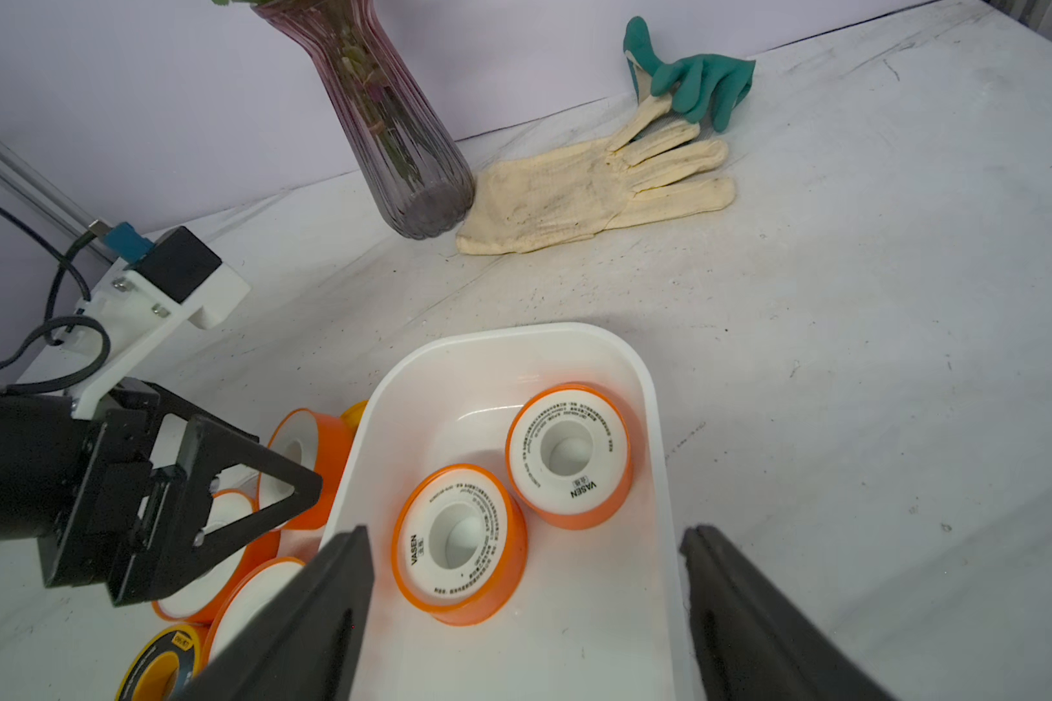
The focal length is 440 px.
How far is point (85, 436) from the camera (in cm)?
19.9
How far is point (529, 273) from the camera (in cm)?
37.7
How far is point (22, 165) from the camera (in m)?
0.606
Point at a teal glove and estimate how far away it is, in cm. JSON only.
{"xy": [710, 77], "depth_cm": 38.6}
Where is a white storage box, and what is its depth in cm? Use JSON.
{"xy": [586, 634], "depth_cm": 21.2}
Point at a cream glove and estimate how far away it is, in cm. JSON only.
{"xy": [611, 182], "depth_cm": 40.0}
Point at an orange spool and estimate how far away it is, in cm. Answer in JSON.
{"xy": [460, 529], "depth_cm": 25.0}
